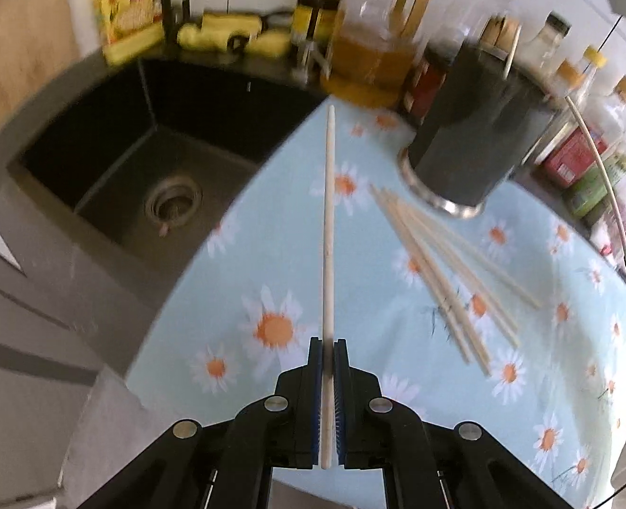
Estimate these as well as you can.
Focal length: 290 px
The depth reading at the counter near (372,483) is 0.162 m.
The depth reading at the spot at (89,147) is 0.404 m.
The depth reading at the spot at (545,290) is 0.265 m.
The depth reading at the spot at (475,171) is 0.234 m.
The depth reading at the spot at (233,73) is 0.375 m.
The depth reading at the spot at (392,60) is 0.289 m.
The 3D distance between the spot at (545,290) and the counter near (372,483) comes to 0.287 m.
